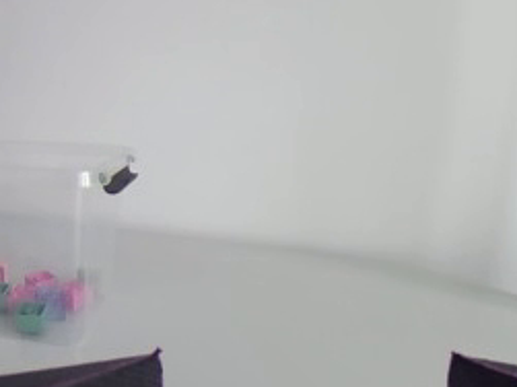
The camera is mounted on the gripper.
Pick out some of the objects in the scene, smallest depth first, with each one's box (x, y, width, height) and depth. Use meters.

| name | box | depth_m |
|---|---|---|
| pink block | [62, 280, 27, 33] | 0.394 |
| green block | [16, 303, 29, 33] | 0.395 |

